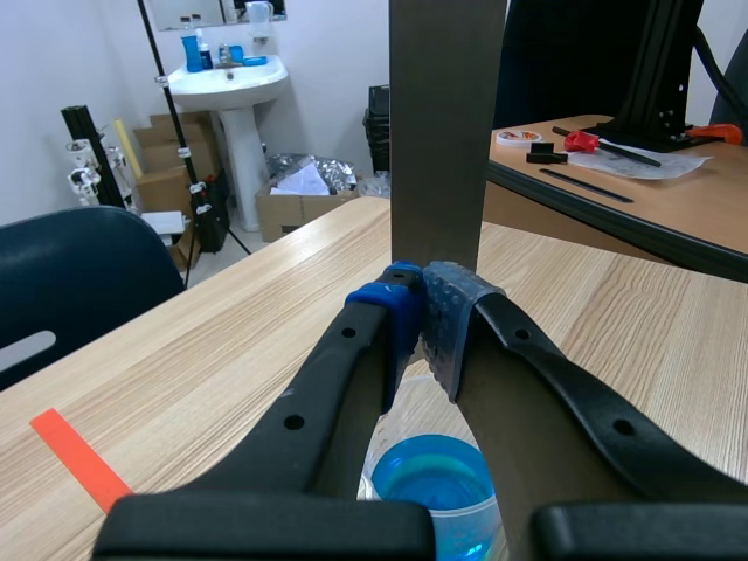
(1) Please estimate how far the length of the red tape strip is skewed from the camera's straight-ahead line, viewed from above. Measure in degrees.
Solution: 50
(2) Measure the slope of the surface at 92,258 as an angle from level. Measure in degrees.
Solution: 67
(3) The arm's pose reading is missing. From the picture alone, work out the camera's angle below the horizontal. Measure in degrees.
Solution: 34
